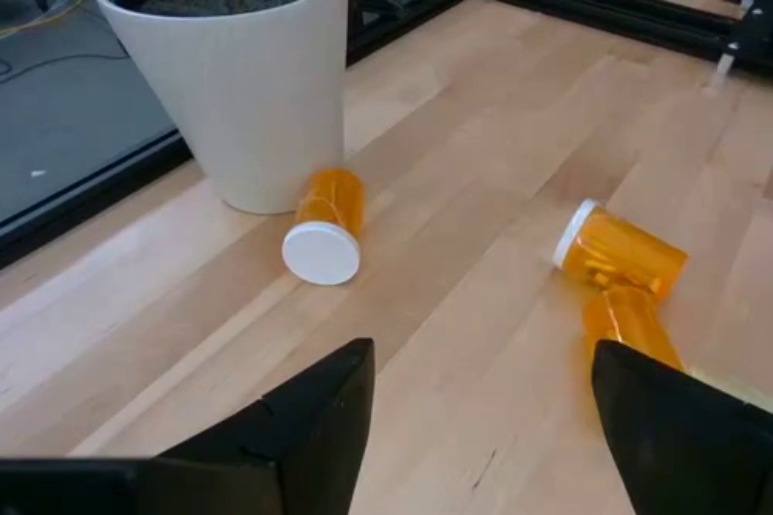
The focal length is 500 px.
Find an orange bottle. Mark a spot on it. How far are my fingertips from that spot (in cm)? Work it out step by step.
Where the fingertips would meet: pixel (484, 371), depth ≈ 11.0 cm
Orange bottle: pixel (320, 248), depth ≈ 29.2 cm
Forward = object depth - fingertip depth = 29.2 - 11.0 = 18.2 cm
Right of the fingertips ≈ -7.8 cm
Down from the fingertips ≈ -4.0 cm
Total distance = √(forward² + right² + down²) = √(18.2² + (-7.8)² + (-4.0)²) = 20.2 cm
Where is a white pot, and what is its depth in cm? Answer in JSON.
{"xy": [241, 70], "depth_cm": 26.2}
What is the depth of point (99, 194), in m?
0.349
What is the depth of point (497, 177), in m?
0.389
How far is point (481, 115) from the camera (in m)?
0.448
